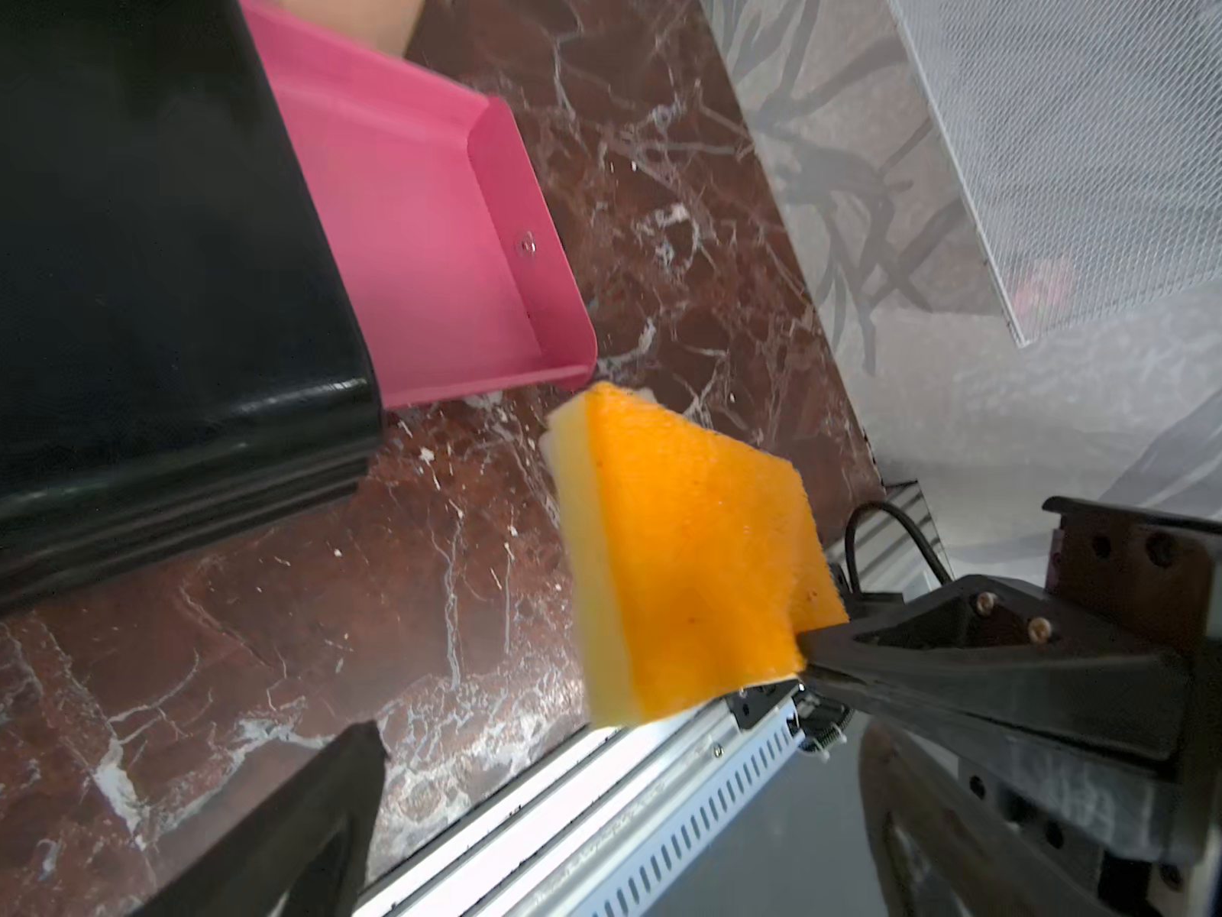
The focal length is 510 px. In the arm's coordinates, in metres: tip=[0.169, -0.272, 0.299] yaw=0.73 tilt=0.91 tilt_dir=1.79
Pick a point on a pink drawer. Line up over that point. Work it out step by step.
Pink drawer: at (428, 238)
Spot straight below the gripper: (589, 736)
Gap right in the image: about -0.016 m
Gap up in the image: about 0.214 m
Image right, in the arm's axes = (cos(yaw), sin(yaw)) = (cos(0.73), sin(0.73)) = (0.745, 0.667)
Image up, in the arm's axes = (-sin(yaw), cos(yaw)) = (-0.667, 0.745)
Move = gap right * image right + gap up * image up = -0.016 * (0.745, 0.667) + 0.214 * (-0.667, 0.745) = (-0.155, 0.149) m
New position = tip + move = (0.169, -0.272) + (-0.155, 0.149) = (0.014, -0.123) m
Length of the move = sqrt((-0.155)^2 + 0.149^2) = 0.215 m
Lined up already (within 0.02 m)? 0.215 >= 0.02, so no
